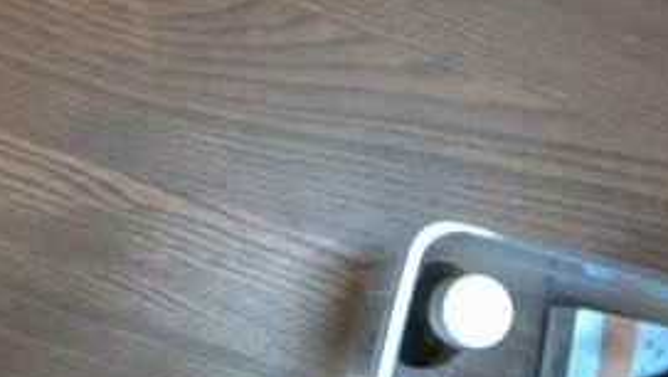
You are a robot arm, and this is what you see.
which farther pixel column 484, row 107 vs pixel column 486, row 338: pixel column 484, row 107
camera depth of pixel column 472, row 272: 39.9 cm
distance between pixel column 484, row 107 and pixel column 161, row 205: 19.2 cm
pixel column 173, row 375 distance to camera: 40.8 cm
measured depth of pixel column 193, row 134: 43.1 cm
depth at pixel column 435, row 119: 46.5 cm
